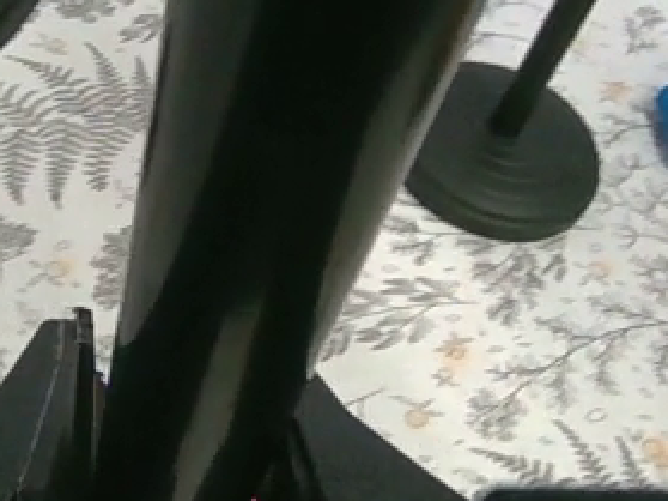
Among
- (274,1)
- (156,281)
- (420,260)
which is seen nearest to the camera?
(274,1)

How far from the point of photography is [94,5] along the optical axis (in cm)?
55.5

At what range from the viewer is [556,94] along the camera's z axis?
0.574 meters

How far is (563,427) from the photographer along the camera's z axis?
18.56 inches

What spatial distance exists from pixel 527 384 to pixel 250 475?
388mm

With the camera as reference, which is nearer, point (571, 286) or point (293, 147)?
point (293, 147)

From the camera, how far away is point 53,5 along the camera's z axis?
0.548 m

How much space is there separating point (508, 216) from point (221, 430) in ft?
1.435

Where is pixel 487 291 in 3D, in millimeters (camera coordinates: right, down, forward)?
(71, 19, 505)

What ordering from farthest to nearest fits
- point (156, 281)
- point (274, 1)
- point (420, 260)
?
point (420, 260), point (156, 281), point (274, 1)

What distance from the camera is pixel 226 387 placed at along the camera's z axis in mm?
89

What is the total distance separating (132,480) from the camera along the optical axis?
105 millimetres

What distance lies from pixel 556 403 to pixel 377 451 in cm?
39.7

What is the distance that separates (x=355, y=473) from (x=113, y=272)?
1.266 ft

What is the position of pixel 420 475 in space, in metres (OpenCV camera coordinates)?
(0.007, 0.019, 0.090)

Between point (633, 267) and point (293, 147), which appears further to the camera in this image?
point (633, 267)

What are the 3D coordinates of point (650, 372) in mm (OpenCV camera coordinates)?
(143, 56, 501)

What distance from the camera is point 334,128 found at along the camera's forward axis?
0.065 metres

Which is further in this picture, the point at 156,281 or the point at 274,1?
the point at 156,281

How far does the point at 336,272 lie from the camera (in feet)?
0.258

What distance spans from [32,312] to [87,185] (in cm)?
7.6

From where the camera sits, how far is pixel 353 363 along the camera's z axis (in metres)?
0.464
